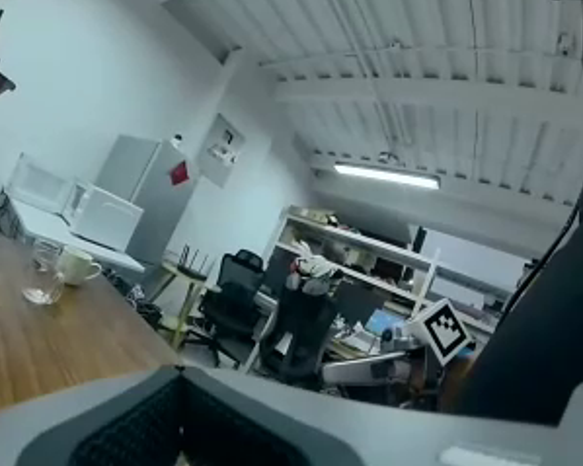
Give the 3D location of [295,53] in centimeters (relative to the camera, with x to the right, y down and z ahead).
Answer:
(12.8, -165.0, 256.7)

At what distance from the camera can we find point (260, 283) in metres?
3.23

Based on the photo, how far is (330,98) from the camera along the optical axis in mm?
2758

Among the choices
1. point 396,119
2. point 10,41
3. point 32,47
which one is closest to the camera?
point 10,41

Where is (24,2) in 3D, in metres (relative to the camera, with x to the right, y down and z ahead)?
(-1.617, -1.605, 1.080)

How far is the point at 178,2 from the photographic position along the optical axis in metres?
2.08

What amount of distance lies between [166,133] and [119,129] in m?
0.45

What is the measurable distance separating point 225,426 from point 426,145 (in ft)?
11.97

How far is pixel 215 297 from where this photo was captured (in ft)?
9.58

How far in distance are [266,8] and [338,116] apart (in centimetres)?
148.9

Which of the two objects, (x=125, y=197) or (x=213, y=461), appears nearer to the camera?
(x=213, y=461)

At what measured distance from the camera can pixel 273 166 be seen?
3.61 metres

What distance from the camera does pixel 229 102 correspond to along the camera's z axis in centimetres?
265.2

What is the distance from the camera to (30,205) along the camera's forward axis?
1.11 meters

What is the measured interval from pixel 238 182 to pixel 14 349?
2.88 meters

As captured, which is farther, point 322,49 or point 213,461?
point 322,49

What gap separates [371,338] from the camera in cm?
265.3

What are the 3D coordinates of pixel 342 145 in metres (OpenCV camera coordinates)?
(0.694, -1.130, 3.947)

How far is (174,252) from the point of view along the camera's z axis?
2558mm

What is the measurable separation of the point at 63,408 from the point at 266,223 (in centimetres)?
372.7

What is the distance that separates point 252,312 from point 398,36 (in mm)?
2734

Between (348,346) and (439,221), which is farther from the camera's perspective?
(439,221)

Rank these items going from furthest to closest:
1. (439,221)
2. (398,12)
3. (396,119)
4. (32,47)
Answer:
(439,221)
(396,119)
(398,12)
(32,47)
